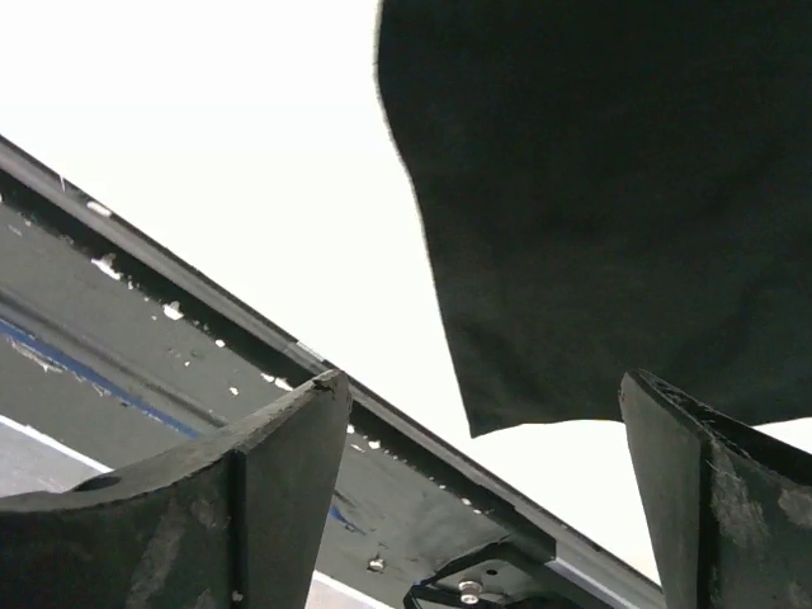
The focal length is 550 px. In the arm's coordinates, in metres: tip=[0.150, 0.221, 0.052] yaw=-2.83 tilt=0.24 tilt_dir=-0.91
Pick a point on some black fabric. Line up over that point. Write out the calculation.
Black fabric: pixel (716, 174)
Where the gripper would land: (497, 279)
Gap right in the picture: about 0.063 m
Gap up in the picture: about 0.040 m
Picture right, in the arm's axes = (cos(yaw), sin(yaw)) = (cos(-2.83), sin(-2.83)) = (-0.952, -0.307)
Picture up, in the arm's axes = (-sin(yaw), cos(yaw)) = (0.307, -0.952)
Move = gap right * picture right + gap up * picture up = 0.063 * (-0.952, -0.307) + 0.040 * (0.307, -0.952) = (-0.048, -0.057) m
New position = tip + move = (0.150, 0.221) + (-0.048, -0.057) = (0.102, 0.164) m
Distance to move = sqrt((-0.048)^2 + (-0.057)^2) = 0.075 m
Already lined up (within 0.02 m)? 0.075 >= 0.02, so no
